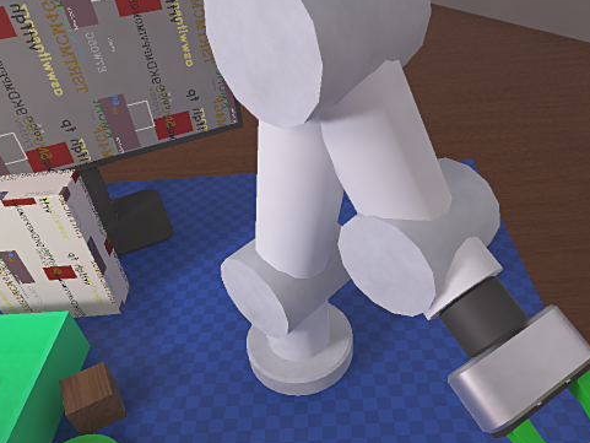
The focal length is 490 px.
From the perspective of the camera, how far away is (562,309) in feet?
4.793

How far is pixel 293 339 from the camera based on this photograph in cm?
57.3

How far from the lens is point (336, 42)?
0.948 ft

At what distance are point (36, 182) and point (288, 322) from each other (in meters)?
0.377

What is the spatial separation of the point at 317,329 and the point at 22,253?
40.2 cm

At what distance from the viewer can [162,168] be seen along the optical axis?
2328mm

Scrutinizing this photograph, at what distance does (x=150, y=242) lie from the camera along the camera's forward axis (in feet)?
2.800

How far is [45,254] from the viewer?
665mm

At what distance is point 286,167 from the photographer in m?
0.395

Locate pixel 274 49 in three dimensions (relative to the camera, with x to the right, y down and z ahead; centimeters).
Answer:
(-1.2, -10.5, 30.7)

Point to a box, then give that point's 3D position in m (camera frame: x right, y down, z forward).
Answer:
(33, 242), at (-0.336, 0.028, 0.651)

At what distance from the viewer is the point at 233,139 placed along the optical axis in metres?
2.492

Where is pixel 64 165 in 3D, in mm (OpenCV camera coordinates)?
(-365, -88, 806)

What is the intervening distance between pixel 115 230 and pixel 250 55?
2.111 feet

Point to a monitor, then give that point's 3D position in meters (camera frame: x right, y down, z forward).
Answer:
(72, 73), at (-0.319, -0.213, 0.740)
